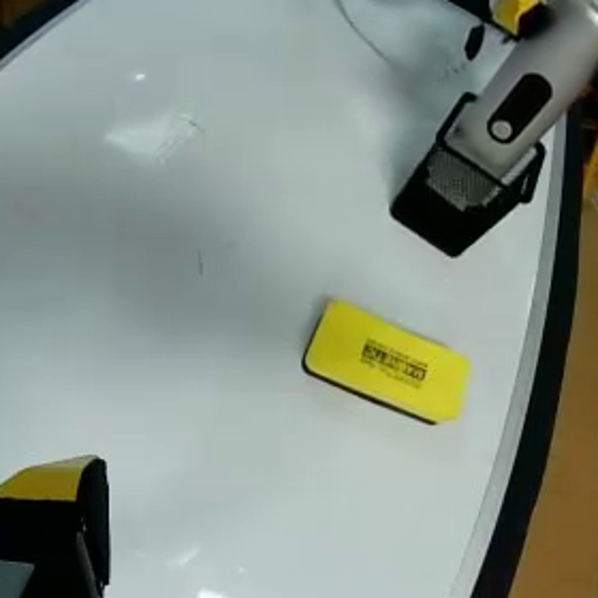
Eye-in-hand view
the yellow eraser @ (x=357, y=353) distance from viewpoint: 11.4 inches.
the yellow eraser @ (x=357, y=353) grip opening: 2.0 inches.
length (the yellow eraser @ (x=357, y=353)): 4.3 inches.
